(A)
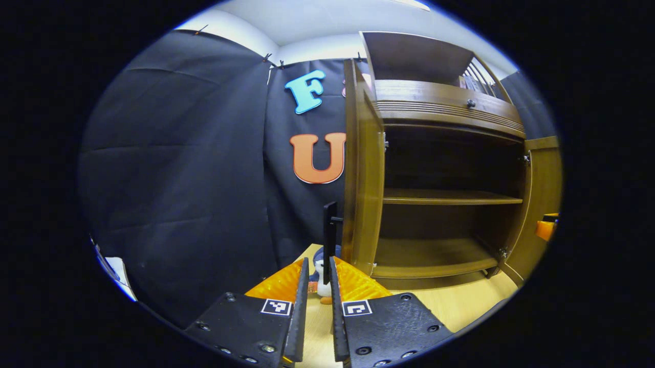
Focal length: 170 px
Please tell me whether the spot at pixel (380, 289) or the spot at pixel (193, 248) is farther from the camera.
spot at pixel (193, 248)
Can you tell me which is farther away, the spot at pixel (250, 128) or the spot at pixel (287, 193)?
spot at pixel (287, 193)
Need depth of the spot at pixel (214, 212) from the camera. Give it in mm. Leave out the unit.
565
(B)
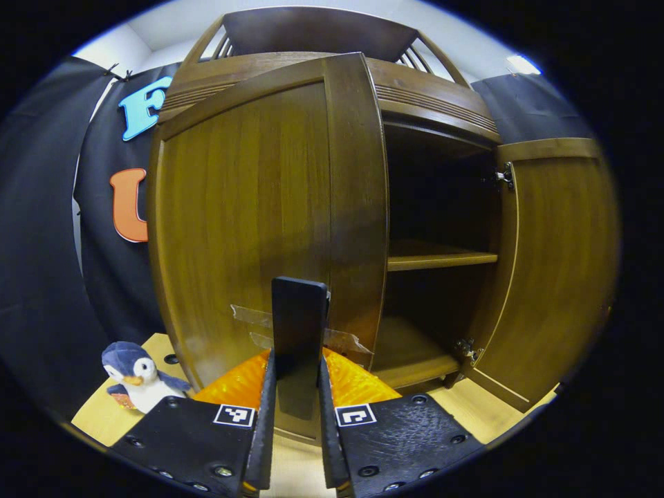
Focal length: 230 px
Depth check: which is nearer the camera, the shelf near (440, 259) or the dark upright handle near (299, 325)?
dark upright handle
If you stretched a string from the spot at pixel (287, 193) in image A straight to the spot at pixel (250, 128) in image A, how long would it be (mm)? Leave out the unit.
436
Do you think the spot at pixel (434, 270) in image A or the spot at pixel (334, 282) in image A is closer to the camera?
spot at pixel (334, 282) in image A
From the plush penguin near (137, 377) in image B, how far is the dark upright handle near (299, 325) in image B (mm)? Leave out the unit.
338
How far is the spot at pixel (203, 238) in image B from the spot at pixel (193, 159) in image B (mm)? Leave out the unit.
93
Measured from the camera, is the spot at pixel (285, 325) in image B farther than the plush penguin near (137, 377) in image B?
no
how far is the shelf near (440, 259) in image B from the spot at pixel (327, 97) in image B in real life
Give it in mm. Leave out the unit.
252
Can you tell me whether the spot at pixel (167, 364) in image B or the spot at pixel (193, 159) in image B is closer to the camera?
spot at pixel (193, 159) in image B
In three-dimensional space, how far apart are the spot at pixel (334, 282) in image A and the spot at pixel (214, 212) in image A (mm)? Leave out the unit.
672
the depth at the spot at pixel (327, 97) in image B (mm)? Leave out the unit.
128
